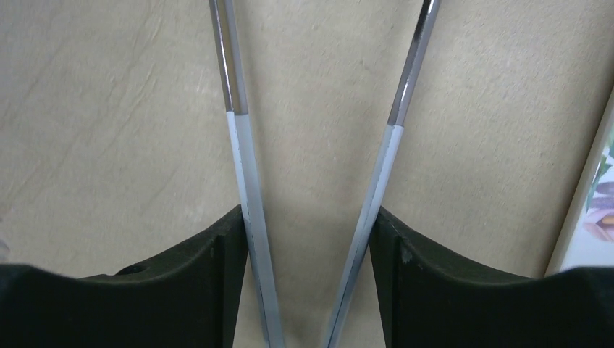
Along the viewing direction, how far away is pixel (x=56, y=211) in millimetres? Answer in a sentence.
Pixel (x=56, y=211) is at a depth of 154 mm.
Pixel (x=409, y=51) — depth in millimetres? Answer in a sentence.
The picture puts pixel (x=409, y=51) at a depth of 142 mm.
260 mm — is pixel (x=292, y=31) closer than that to the camera?
yes
